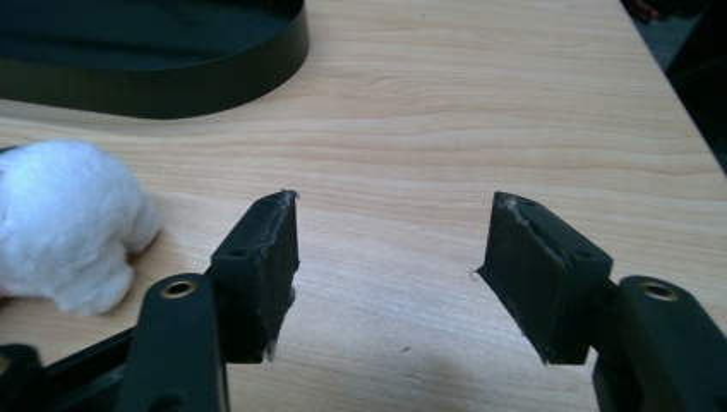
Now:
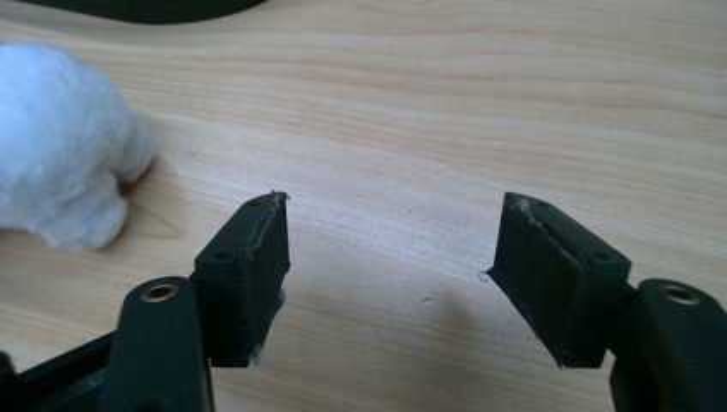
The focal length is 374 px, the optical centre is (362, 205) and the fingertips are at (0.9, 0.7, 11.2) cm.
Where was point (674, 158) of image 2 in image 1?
[628, 210]
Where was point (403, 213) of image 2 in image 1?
[382, 270]
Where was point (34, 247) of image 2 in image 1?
[45, 315]
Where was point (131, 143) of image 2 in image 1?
[140, 217]
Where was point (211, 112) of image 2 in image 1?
[212, 189]
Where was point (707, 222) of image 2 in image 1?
[663, 265]
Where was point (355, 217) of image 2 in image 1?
[338, 276]
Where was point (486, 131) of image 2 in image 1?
[456, 194]
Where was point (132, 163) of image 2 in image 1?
[140, 235]
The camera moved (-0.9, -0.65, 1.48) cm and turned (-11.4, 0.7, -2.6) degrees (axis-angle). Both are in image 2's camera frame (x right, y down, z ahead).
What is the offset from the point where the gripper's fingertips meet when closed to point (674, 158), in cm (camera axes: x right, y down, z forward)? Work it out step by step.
Same point in image 1: (628, 210)
Lens distortion: small
Corrected for the turn = (628, 210) rotated by (11.4, -0.7, 2.6) degrees = (626, 147)
Disparity in x = 626 − 674 = -48 px
Pixels from centre = 626 − 362 = 264 px
Depth = (focal length × move right − pixels from centre × move ahead) ÷ disparity = (374 × (-0.9) − 264 × 1.48) ÷ (-48) = (-336.6 − 390.72) ÷ (-48) = -727.32 ÷ (-48) = 15.2 cm
Right of the camera = (x − centre x) × depth ÷ focal length = (674 − 362) × 15.2 ÷ 374 = 12.7 cm
Down from the camera = (y − centre y) × depth ÷ focal length = (158 − 205) × 15.2 ÷ 374 = -1.9 cm
From the fingertips = (right, down, depth) − fingertips = (12.7, -1.9, 15.2) − (0.9, 0.7, 11.2) = (11.8, -2.6, 4.0) cm
Between the fingers? no
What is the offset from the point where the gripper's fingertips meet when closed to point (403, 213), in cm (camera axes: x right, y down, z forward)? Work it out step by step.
Same point in image 1: (382, 270)
Lens distortion: small
Corrected for the turn = (382, 270) rotated by (11.4, -0.7, 2.6) degrees = (376, 196)
Disparity in x = 376 − 403 = -27 px
Pixels from centre = 376 − 362 = 14 px
Depth = (focal length × move right − pixels from centre × move ahead) ÷ disparity = (374 × (-0.9) − 14 × 1.48) ÷ (-27) = (-336.6 − 20.72) ÷ (-27) = -357.32 ÷ (-27) = 13.2 cm
Right of the camera = (x − centre x) × depth ÷ focal length = (403 − 362) × 13.2 ÷ 374 = 1.4 cm
Down from the camera = (y − centre y) × depth ÷ focal length = (213 − 205) × 13.2 ÷ 374 = 0.3 cm
From the fingertips = (right, down, depth) − fingertips = (1.4, 0.3, 13.2) − (0.9, 0.7, 11.2) = (0.5, -0.4, 2.0) cm
Between the fingers? no
